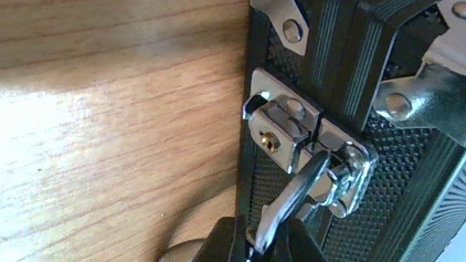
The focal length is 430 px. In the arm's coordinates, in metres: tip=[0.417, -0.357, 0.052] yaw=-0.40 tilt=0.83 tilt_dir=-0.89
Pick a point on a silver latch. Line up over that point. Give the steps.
Silver latch: pixel (287, 125)
Spot straight below the gripper: (158, 140)
Offset right in the image ≈ 0.024 m
Offset up in the image ≈ 0.007 m
Image right, in the arm's axes = (cos(yaw), sin(yaw)) = (cos(-0.40), sin(-0.40)) = (0.921, -0.389)
Image up, in the arm's axes = (-sin(yaw), cos(yaw)) = (0.389, 0.921)
Move = offset right × image right + offset up × image up = 0.024 × (0.921, -0.389) + 0.007 × (0.389, 0.921) = (0.025, -0.003) m
Target = tip + move = (0.417, -0.357) + (0.025, -0.003) = (0.442, -0.360) m
Distance to move = √(0.025² + (-0.003)²) = 0.025 m
Already lined up (within 0.02 m)? 0.025 ≥ 0.02, so no
